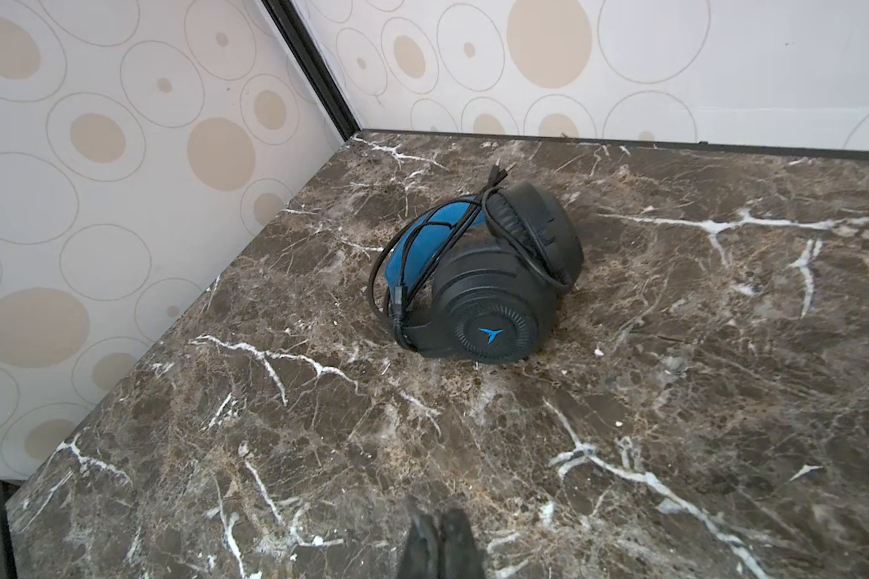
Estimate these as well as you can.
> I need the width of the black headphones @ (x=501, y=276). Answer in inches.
7 in
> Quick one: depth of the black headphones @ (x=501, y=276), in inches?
12 in
